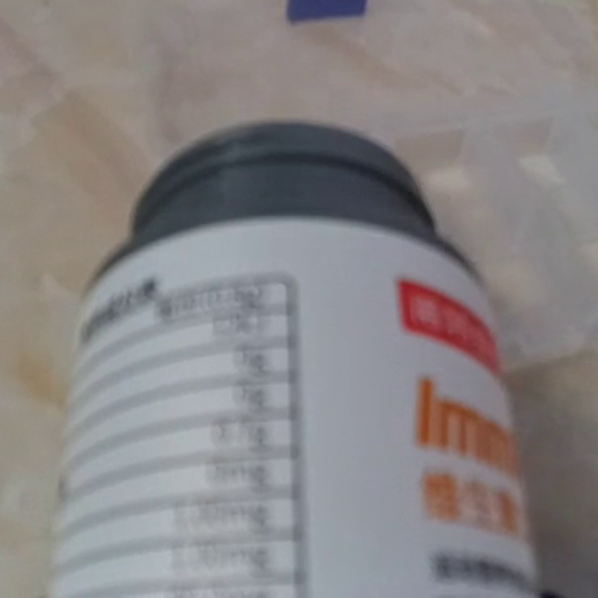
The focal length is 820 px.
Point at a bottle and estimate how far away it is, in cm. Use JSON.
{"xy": [287, 429], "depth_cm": 6.7}
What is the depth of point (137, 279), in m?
0.08
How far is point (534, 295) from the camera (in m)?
0.18
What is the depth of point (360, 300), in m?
0.08
